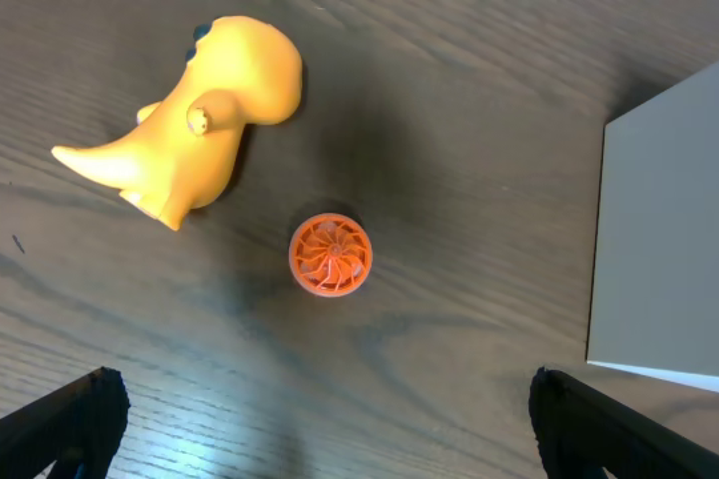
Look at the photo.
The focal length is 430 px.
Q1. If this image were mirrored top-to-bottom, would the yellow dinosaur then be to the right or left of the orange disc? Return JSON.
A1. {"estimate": "left"}

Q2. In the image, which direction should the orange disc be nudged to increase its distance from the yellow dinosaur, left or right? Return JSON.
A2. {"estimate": "right"}

